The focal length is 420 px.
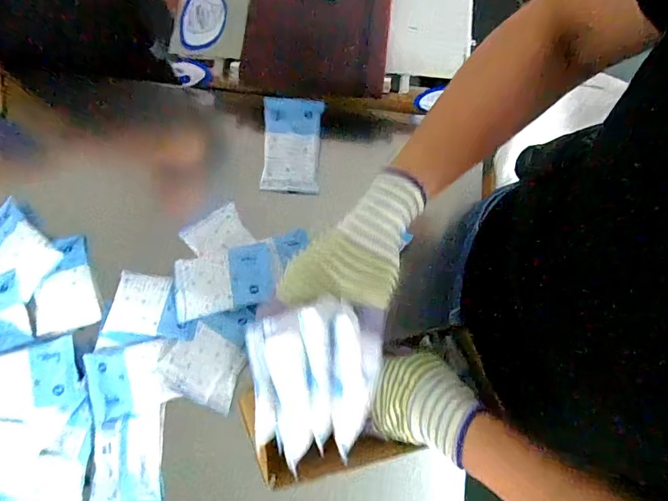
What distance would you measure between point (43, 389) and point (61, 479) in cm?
12.2

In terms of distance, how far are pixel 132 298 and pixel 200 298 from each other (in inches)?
3.76

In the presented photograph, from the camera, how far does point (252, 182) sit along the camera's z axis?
1061mm

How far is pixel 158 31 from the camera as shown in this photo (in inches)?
32.93

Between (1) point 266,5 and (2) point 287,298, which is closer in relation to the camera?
(2) point 287,298

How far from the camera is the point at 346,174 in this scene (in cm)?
80.9

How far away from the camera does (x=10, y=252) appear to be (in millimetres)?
623

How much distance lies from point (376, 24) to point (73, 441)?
0.76 m

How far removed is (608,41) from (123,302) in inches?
23.62

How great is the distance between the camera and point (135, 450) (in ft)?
1.86

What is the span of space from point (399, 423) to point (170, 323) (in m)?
0.34

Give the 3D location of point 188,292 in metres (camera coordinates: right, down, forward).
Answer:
(-0.200, 0.058, 0.583)

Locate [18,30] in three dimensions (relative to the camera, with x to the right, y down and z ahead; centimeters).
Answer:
(-51.2, -35.7, 68.9)

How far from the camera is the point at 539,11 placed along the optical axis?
30.3cm

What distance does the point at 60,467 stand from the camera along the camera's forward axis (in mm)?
564

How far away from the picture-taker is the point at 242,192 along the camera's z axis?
1.08 metres

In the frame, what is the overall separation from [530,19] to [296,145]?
381 mm

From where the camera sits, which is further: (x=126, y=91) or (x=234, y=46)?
(x=234, y=46)

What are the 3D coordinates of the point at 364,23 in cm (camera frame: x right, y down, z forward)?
(4.9, -36.2, 67.7)

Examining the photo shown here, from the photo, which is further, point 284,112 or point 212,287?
point 284,112

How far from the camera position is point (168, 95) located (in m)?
0.86

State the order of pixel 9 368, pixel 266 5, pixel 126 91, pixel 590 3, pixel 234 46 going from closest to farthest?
pixel 590 3, pixel 9 368, pixel 266 5, pixel 126 91, pixel 234 46

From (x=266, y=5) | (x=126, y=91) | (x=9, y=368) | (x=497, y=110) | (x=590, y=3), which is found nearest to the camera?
(x=590, y=3)
